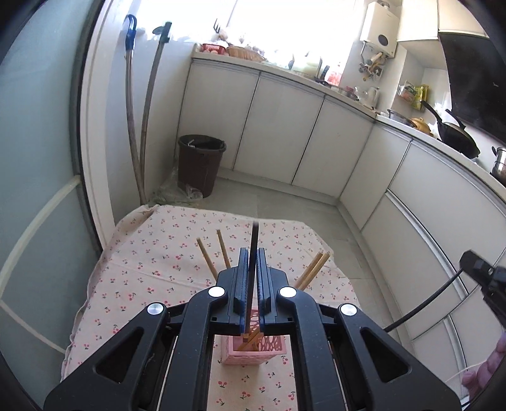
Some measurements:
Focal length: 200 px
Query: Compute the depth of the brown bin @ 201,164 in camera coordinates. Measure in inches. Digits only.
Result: 36.2
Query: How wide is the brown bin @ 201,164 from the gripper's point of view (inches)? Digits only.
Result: 8.7
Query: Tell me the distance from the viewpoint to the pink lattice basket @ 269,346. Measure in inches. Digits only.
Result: 9.5
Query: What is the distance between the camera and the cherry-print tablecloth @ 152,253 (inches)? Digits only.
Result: 15.3
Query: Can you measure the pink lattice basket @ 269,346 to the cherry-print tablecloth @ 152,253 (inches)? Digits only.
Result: 12.2
